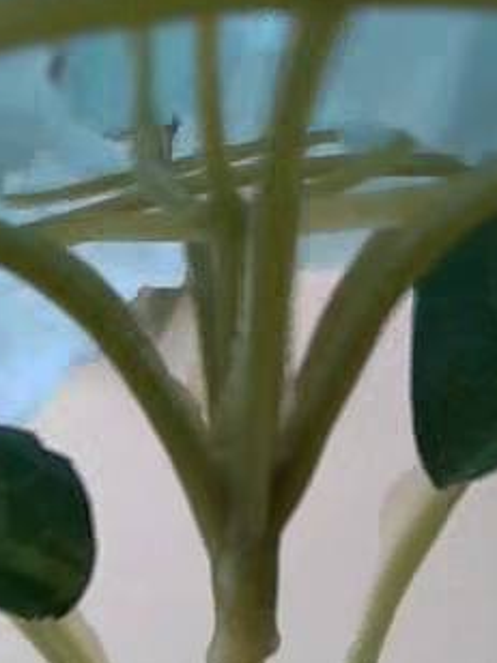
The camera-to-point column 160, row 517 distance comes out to 48 cm.
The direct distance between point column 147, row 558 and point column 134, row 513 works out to 3 cm.
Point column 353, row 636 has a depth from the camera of 45 cm.
